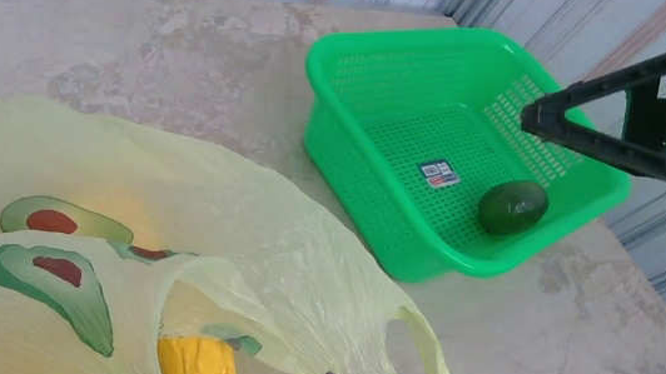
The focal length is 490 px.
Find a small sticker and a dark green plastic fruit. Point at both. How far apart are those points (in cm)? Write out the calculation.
Small sticker: at (438, 174), depth ≈ 56.9 cm
Dark green plastic fruit: at (513, 205), depth ≈ 51.8 cm
Offset across the image ≈ 7.8 cm
Depth offset = 56.9 - 51.8 = 5.1 cm
Total distance = √(offset across the image² + depth offset²) = √(7.8² + 5.1²) = 9.3 cm
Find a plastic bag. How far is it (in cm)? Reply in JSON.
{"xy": [41, 353], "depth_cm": 14.8}
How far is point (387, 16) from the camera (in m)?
0.728
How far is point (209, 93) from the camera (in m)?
0.488
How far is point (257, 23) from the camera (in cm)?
58.1
